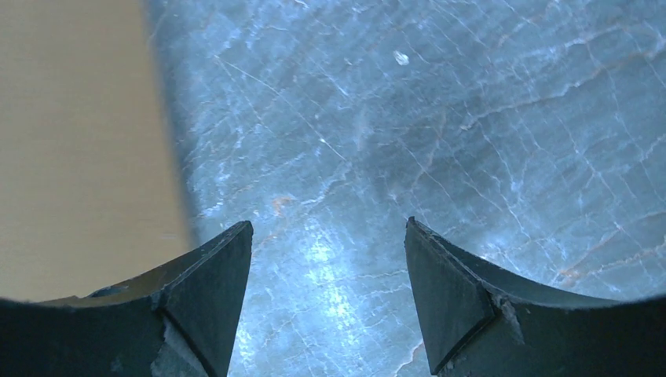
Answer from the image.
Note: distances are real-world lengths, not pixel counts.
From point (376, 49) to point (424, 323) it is 16.4 cm.
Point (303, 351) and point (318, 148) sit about 14.5 cm from each other.
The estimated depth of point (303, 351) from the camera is 24.4 cm.
